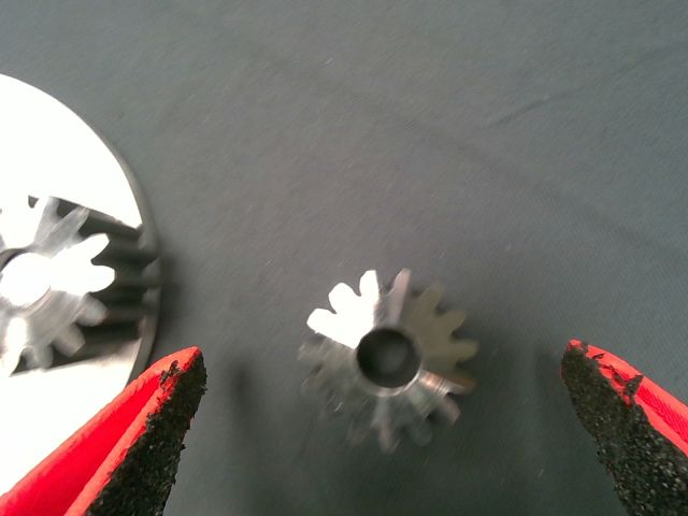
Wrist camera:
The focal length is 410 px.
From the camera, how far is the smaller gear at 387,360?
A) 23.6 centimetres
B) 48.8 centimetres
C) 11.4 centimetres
C)
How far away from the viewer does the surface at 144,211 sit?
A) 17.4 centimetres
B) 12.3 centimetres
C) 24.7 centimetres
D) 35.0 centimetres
B)
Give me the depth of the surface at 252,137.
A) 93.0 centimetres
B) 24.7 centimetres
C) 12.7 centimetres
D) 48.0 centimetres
C)
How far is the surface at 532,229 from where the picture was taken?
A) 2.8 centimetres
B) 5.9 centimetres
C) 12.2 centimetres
C)
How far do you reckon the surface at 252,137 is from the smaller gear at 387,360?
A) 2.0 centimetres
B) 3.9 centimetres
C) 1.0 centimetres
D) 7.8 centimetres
D)
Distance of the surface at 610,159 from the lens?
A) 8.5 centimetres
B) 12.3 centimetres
B)
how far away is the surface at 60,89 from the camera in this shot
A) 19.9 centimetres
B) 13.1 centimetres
B)
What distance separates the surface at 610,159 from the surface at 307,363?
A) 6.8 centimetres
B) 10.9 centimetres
B)
